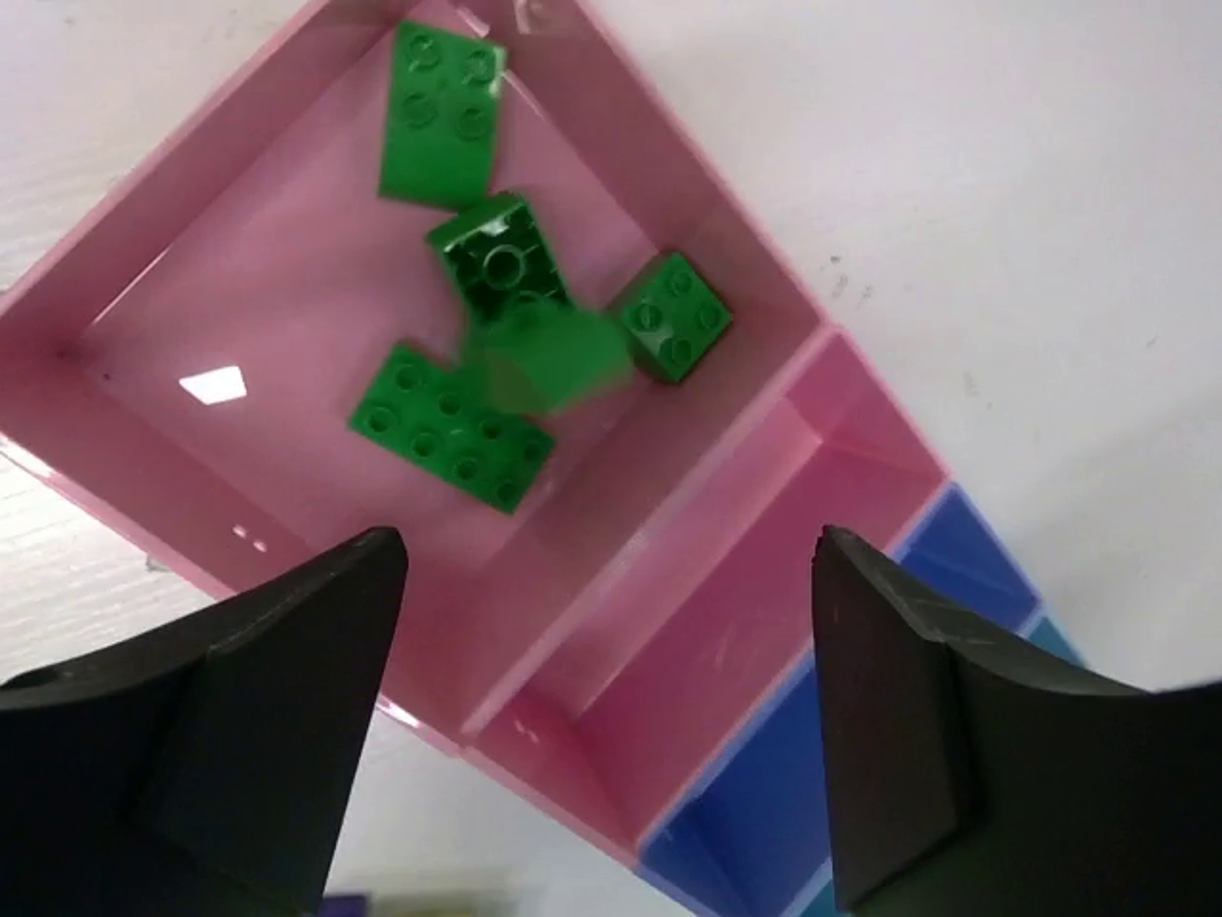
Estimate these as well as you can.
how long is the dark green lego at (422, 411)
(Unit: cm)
about 6.2 centimeters
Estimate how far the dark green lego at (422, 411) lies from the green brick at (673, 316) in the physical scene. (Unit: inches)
about 3.5 inches
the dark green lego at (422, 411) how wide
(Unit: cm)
about 2.8 centimeters
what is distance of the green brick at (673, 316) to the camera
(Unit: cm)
about 25.4 centimeters
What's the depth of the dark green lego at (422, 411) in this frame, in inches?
about 9.6 inches
